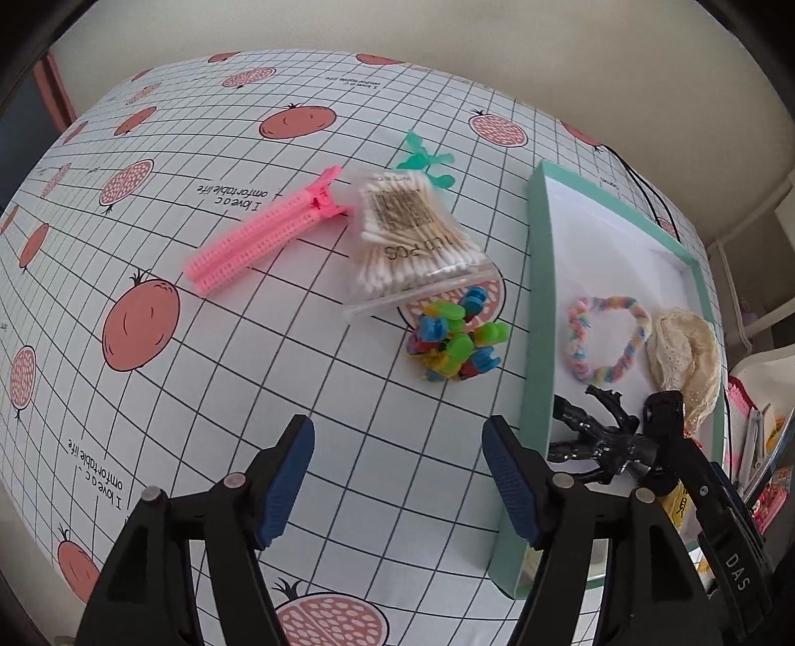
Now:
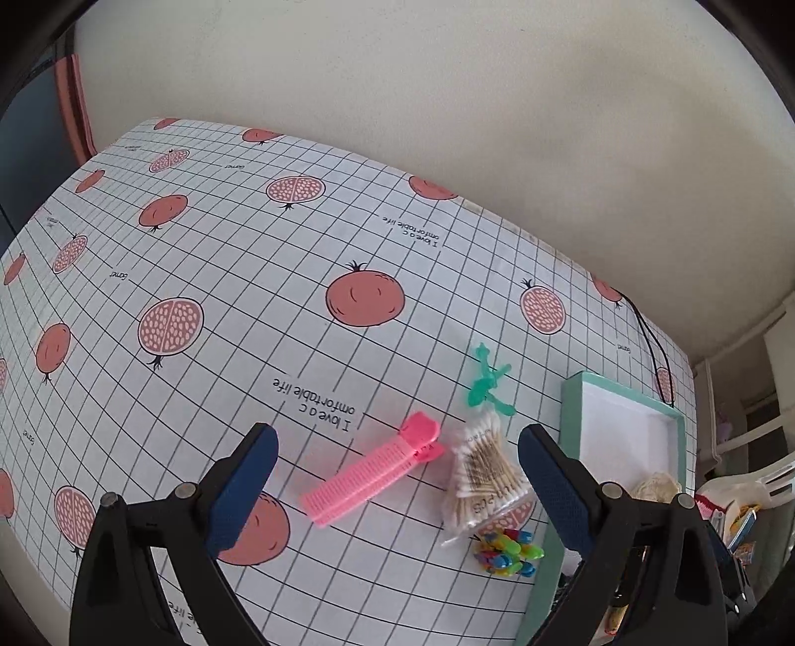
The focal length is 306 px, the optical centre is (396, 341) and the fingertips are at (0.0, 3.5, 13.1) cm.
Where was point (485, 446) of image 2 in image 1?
[403, 191]
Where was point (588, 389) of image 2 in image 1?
[556, 190]
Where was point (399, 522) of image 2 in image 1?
[300, 298]
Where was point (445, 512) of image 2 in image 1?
[352, 270]
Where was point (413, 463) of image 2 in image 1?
[314, 216]
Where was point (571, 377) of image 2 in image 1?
[534, 176]
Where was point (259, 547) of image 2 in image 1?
[146, 343]
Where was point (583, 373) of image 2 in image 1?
[544, 166]
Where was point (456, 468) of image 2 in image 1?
[362, 211]
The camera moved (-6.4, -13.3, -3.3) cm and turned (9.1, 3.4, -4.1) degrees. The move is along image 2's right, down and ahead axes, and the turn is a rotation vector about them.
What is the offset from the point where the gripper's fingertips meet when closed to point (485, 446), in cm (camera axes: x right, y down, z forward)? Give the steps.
Match in image 1: (403, 191)
Lens distortion: too large to triangulate
Depth ≈ 20.2 cm
Right of the camera ≈ 6.4 cm
Down from the camera ≈ 7.5 cm
From the fingertips = (right, down, depth) − fingertips = (6.4, 7.5, 20.2) − (0.0, 3.5, 13.1) = (6.4, 4.0, 7.1) cm
Would the fingertips close on that exact spot? no
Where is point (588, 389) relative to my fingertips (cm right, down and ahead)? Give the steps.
Match in image 1: (556, 190)
Lens distortion: too large to triangulate
Depth ≈ 27.1 cm
Right of the camera ≈ 20.1 cm
Down from the camera ≈ 5.0 cm
From the fingertips = (right, down, depth) − fingertips = (20.1, 5.0, 27.1) − (0.0, 3.5, 13.1) = (20.1, 1.5, 14.0) cm
Would the fingertips close on that exact spot? no
